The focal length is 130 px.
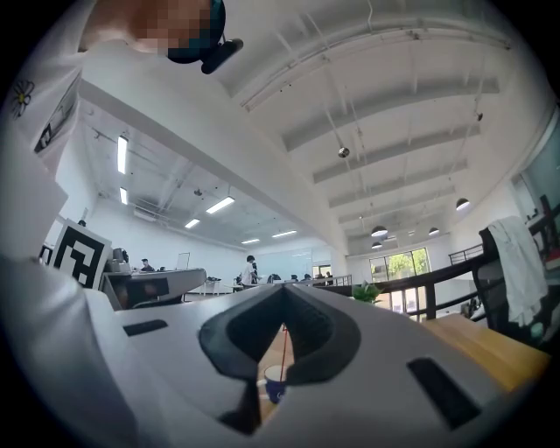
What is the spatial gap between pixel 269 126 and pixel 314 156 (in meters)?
1.305

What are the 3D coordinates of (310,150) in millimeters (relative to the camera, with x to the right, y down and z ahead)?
(647, -1608, 2816)

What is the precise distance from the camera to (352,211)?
16.341ft

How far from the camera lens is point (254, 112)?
6.184 feet

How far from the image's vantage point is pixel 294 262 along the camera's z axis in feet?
18.999

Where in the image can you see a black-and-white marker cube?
(77, 255)

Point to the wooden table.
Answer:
(477,344)

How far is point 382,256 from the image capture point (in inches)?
205.52

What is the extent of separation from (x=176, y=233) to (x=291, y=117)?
6412 mm

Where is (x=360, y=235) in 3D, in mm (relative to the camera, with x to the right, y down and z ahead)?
(3967, 768, 6075)

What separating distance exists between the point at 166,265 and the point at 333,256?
729.9 cm

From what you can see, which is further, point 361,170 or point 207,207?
point 207,207

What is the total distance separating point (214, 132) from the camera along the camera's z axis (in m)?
1.221

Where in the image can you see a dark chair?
(487, 293)

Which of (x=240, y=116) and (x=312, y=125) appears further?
(x=312, y=125)

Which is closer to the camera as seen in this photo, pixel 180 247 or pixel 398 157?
pixel 398 157

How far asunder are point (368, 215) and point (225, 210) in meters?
5.821

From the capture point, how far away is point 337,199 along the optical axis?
4549mm

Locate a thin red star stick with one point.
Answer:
[284, 349]

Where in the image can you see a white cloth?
(515, 262)

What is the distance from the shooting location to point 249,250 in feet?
21.378

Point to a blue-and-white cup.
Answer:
(276,386)

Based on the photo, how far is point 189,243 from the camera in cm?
548.4
